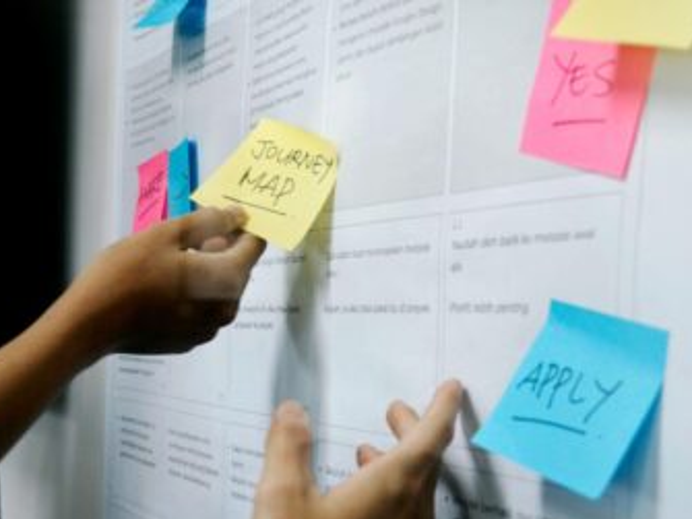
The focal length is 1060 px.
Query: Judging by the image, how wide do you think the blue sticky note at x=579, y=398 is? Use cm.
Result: Roughly 8.0 cm.
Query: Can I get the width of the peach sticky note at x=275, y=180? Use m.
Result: About 0.072 m, judging by the image.
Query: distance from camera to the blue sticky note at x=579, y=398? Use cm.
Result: I'd estimate 47.4 cm.
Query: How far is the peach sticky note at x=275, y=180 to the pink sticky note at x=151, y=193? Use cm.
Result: I get 20.5 cm.
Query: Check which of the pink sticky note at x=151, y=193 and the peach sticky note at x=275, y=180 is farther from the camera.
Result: The more distant is the pink sticky note.
